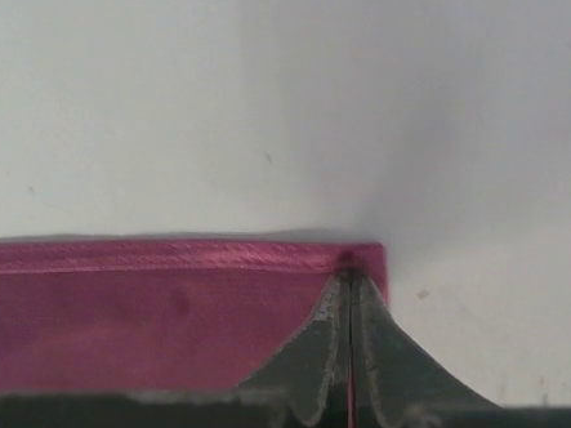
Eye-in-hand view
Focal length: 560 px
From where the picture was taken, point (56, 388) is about 173 millimetres away.
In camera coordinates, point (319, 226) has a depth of 147 millimetres.
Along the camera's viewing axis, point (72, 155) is 147 millimetres out.
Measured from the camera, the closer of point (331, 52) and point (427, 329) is point (331, 52).
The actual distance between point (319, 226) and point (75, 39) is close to 73 millimetres.
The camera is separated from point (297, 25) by 129 millimetres.
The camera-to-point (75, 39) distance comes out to 136 millimetres.
